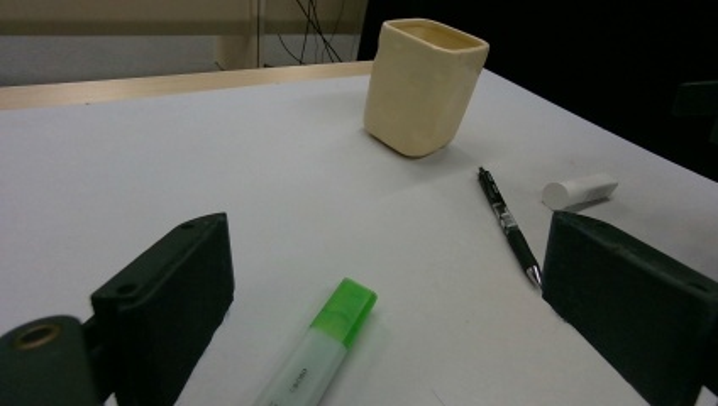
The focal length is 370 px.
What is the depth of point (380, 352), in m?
0.204
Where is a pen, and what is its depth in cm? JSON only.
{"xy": [515, 235], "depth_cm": 29.1}
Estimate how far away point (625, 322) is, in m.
0.070
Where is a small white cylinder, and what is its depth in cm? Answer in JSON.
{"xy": [585, 190], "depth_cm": 34.6}
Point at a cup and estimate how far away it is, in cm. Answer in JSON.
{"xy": [429, 60], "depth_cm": 30.8}
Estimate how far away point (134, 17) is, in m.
1.345
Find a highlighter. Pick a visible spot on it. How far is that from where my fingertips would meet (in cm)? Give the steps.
Where the fingertips would meet: pixel (392, 224), depth: about 11.2 cm
Highlighter: pixel (297, 384), depth: about 17.1 cm
Forward = object depth - fingertip depth = 17.1 - 11.2 = 5.9 cm
Right of the fingertips: about -3.9 cm
Down from the fingertips: about 7.9 cm
Total distance = sqrt(forward^2 + right^2 + down^2) = sqrt(5.9^2 + (-3.9)^2 + 7.9^2) = 10.6 cm
